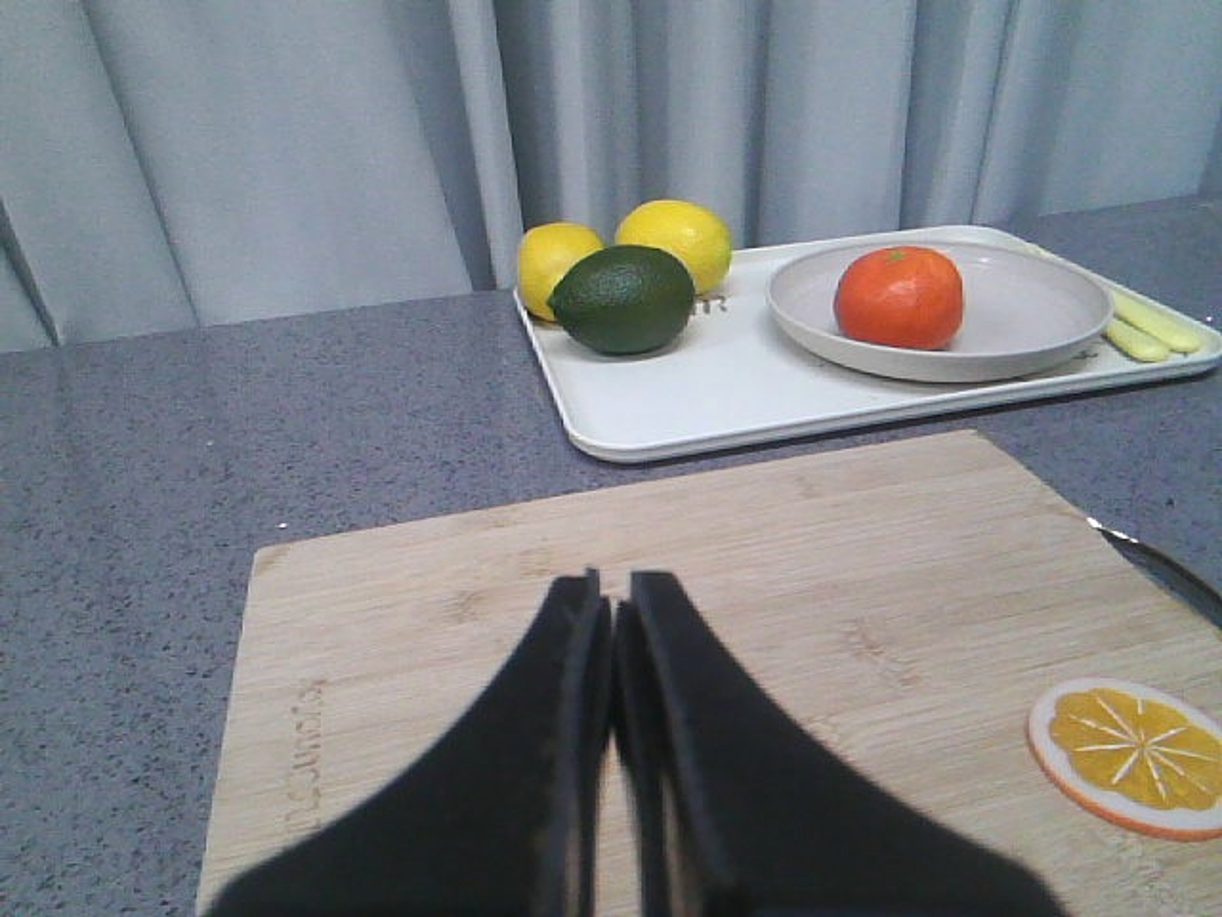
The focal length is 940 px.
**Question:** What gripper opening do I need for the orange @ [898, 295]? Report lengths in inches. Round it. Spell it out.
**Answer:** Three inches.

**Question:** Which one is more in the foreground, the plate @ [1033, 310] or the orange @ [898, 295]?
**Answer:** The orange.

